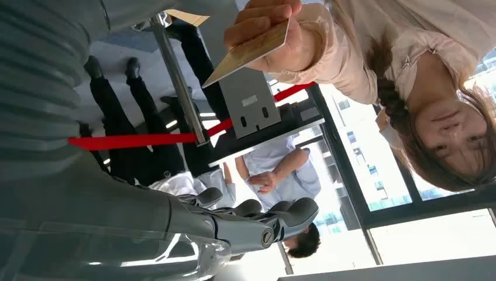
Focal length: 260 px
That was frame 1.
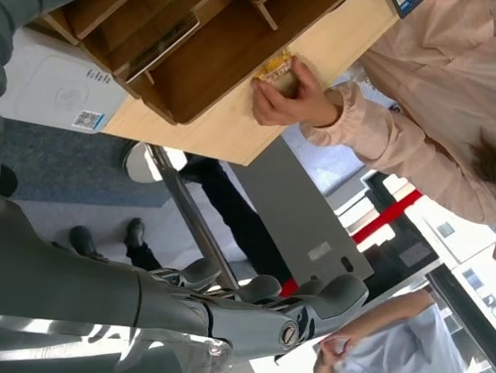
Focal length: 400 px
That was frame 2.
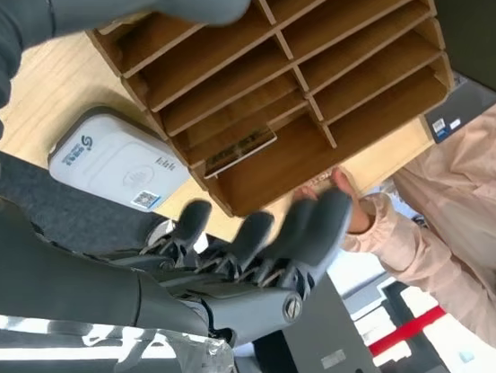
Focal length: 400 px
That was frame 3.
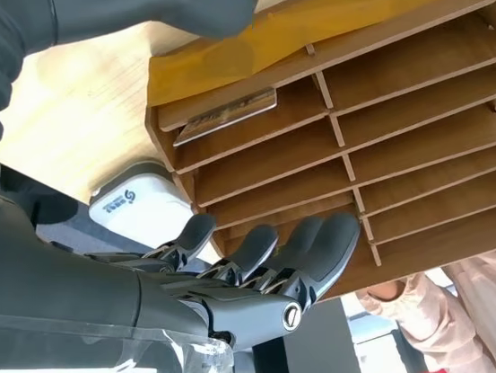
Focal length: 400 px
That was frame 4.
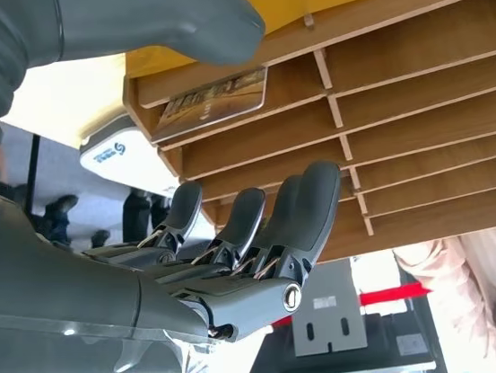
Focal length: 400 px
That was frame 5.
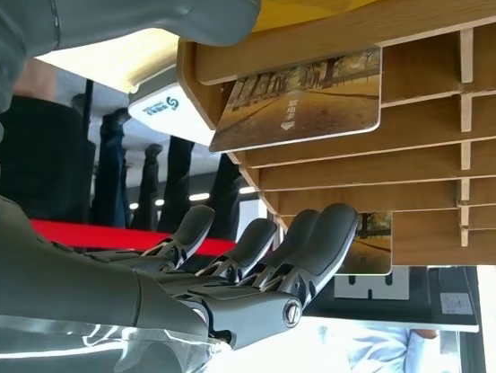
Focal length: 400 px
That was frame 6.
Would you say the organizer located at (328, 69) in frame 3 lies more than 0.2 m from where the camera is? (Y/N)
Y
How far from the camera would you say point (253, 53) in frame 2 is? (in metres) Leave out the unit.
0.34
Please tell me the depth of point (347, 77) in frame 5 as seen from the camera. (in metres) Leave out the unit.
0.24
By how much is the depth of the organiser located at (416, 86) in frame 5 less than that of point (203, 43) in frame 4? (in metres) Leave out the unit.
0.06
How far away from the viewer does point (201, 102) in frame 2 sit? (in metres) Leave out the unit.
0.35
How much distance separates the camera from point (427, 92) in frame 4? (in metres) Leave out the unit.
0.28
